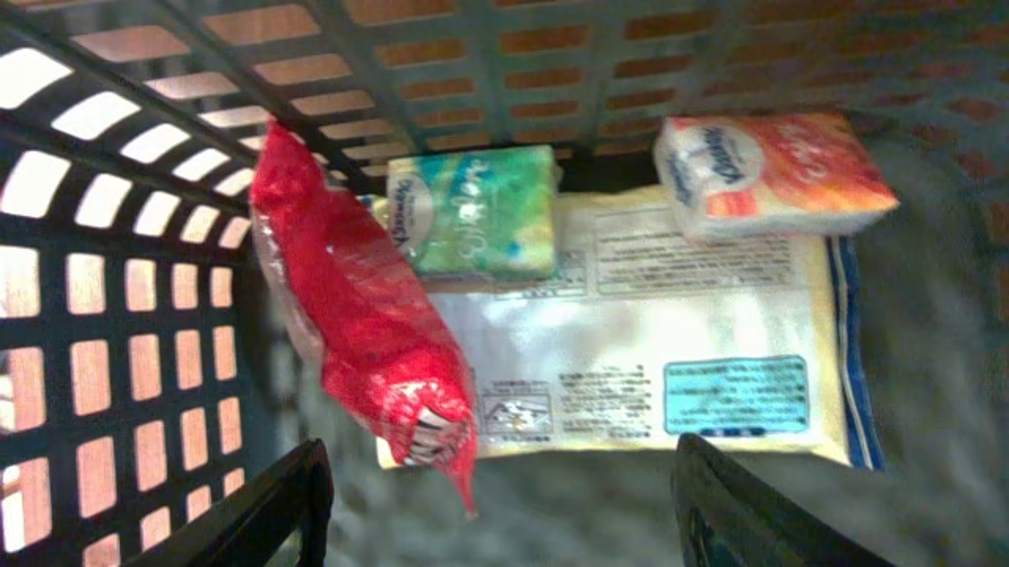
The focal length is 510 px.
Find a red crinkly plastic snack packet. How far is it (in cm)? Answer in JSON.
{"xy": [366, 325], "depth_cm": 17.1}
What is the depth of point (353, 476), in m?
0.271
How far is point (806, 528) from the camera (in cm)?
6.4
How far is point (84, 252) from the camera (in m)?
0.178
